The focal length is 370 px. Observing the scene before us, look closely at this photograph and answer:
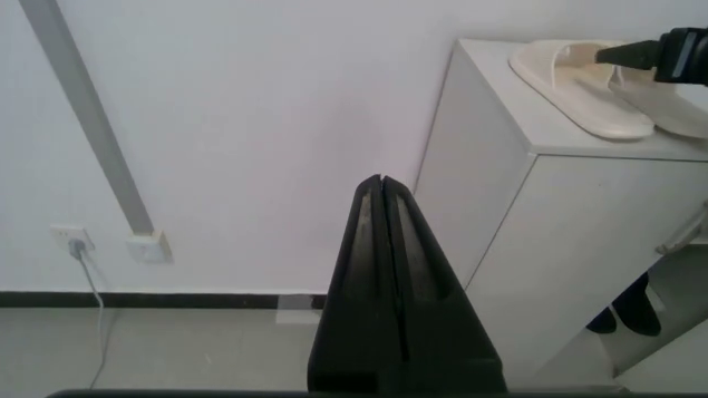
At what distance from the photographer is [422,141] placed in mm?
635

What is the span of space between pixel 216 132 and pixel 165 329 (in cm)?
59.2

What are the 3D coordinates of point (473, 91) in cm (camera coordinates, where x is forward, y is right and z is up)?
(45.0, 14.7, 13.2)

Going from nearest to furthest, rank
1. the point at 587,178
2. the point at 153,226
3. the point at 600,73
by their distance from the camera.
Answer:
the point at 587,178
the point at 600,73
the point at 153,226

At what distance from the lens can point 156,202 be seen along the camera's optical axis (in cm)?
69.9

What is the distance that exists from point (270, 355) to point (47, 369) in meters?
0.508

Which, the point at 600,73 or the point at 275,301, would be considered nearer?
the point at 600,73

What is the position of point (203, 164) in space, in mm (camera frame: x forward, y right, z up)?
(645, -268, 62)

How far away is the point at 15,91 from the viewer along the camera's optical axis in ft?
1.770

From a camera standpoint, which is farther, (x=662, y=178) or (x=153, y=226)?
(x=153, y=226)

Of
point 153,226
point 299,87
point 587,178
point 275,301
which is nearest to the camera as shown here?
point 587,178

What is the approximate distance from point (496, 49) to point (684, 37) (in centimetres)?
22.4

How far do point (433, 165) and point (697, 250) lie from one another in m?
0.509

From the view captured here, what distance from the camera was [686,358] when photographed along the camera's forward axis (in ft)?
2.168

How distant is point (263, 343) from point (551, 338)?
65.0 centimetres

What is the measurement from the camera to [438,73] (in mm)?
552

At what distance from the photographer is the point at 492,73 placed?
0.428 m

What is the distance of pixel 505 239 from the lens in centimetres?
39.2

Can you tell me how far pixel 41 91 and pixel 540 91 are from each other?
2.250ft

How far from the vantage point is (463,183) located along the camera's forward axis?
480 millimetres

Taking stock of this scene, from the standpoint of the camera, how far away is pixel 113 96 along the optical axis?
21.67 inches

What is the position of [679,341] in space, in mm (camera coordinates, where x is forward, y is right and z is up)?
(656, 594, -261)

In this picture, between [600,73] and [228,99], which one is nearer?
[600,73]
